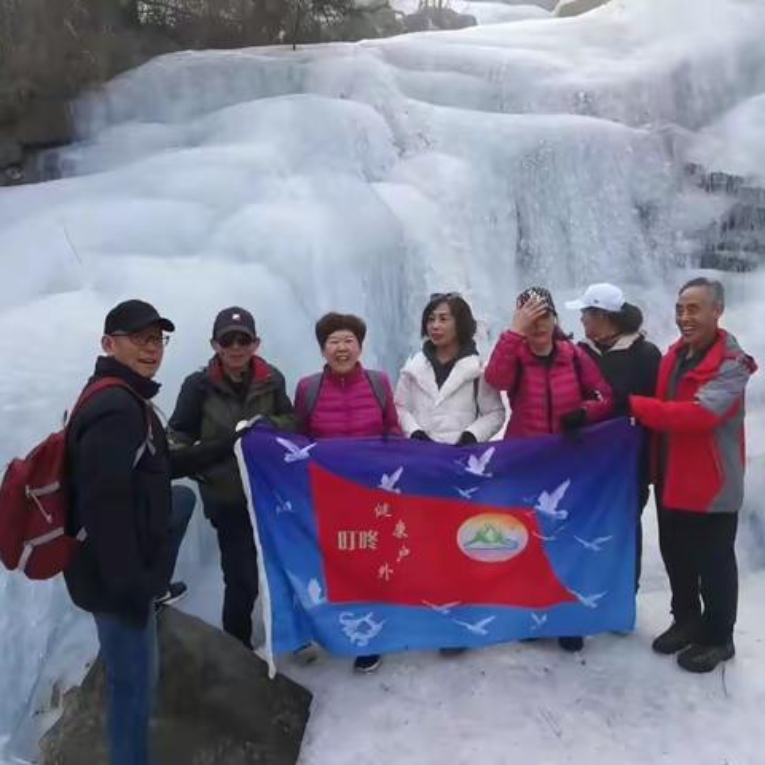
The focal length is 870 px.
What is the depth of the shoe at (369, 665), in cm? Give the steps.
Edge pixels: (353, 664), (381, 662)
True size across the line of sight ≈ 10.7 cm
Size in the image = √((381 − 353)² + (664 − 662)²) = 28 px
Distance from the camera = focal length × true size ÷ size in the image = 870 × 10.7 ÷ 28 = 332.5 cm
